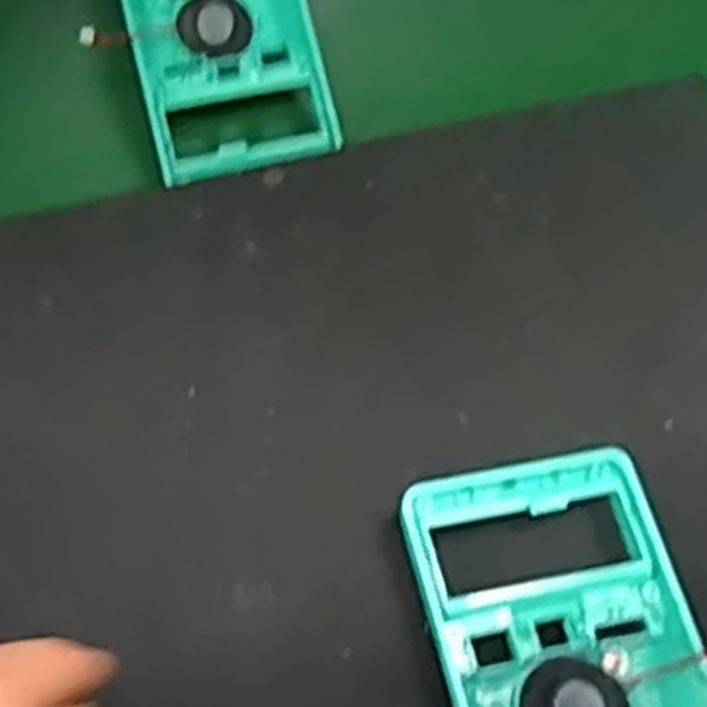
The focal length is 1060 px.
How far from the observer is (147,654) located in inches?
12.98

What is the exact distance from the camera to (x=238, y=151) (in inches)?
18.00

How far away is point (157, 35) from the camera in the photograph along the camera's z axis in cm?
47.3

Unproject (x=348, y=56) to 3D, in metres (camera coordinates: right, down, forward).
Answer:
(-0.003, -0.160, 0.578)

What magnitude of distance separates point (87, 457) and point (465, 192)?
18.6 centimetres

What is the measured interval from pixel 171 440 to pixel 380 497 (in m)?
0.08

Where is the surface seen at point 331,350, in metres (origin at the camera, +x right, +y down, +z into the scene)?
(-0.009, -0.001, 0.399)

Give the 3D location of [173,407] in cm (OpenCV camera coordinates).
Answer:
(-6.5, 2.0, 37.9)

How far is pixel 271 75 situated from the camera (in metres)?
0.48

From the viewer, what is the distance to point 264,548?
0.36 metres

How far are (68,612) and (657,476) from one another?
0.21m

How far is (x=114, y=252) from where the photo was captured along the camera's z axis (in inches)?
15.74

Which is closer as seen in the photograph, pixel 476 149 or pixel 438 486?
pixel 438 486

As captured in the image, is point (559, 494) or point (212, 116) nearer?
point (559, 494)

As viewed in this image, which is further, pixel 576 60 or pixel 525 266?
pixel 576 60

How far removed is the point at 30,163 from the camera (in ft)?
1.52

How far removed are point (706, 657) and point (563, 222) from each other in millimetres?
174

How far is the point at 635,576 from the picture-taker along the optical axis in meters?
0.35

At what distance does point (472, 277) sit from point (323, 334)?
0.207ft

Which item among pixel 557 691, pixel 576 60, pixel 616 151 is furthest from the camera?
pixel 576 60

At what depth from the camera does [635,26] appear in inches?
22.29

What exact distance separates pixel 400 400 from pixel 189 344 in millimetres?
81

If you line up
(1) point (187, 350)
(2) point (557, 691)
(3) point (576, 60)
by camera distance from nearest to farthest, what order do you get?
(2) point (557, 691) → (1) point (187, 350) → (3) point (576, 60)
